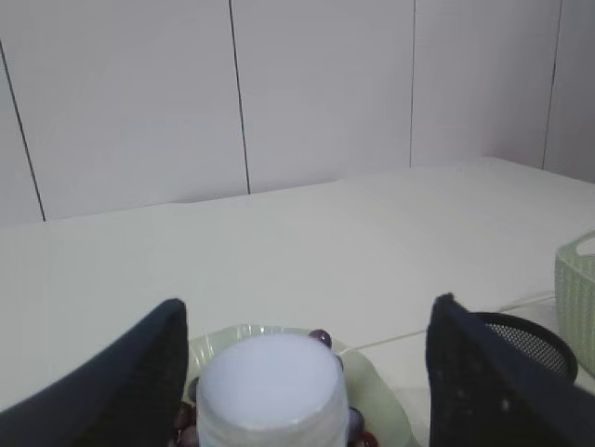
In gripper coordinates, the offset from the fingertips to the plate at (370, 395) is 48 mm right, 170 mm down and 159 mm forward.
Seen from the wrist camera, the green basket at (575, 269) is offset from the fingertips by 229 mm right.
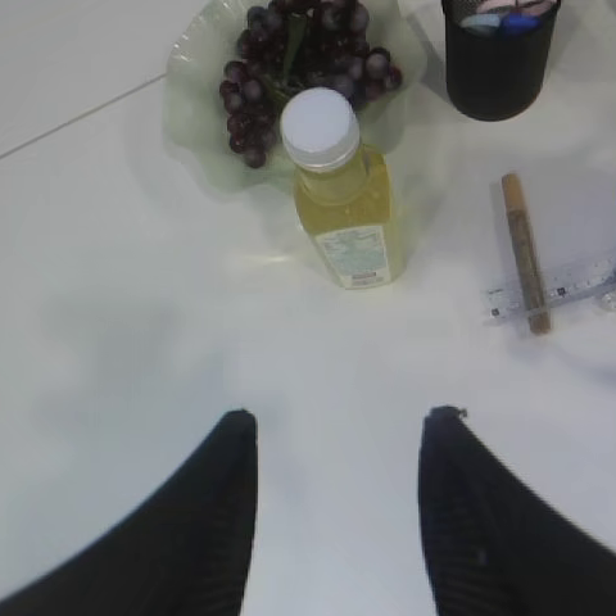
In gripper coordinates, the offset from the fingertips to the pen holder at (494, 77) is 121 mm right, 49 mm up and 397 mm forward.
Seen from the wrist camera, the bottle at (343, 198) is offset from the fingertips by 6 mm right.
